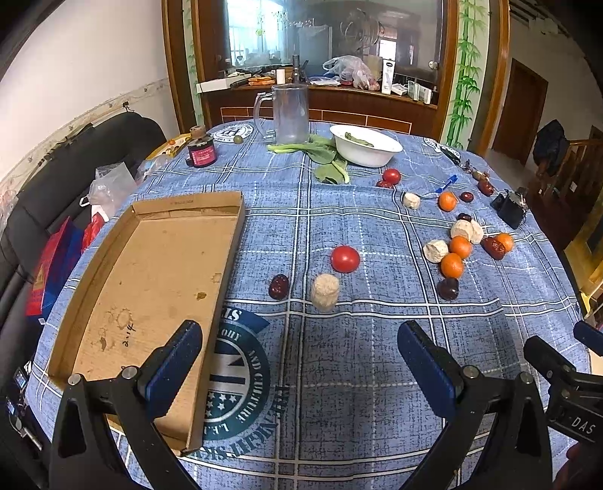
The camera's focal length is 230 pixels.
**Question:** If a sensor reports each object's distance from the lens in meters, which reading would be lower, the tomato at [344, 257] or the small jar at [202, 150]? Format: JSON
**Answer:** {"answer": "the tomato"}

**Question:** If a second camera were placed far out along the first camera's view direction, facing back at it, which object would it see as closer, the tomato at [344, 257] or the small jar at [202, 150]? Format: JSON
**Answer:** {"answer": "the small jar"}

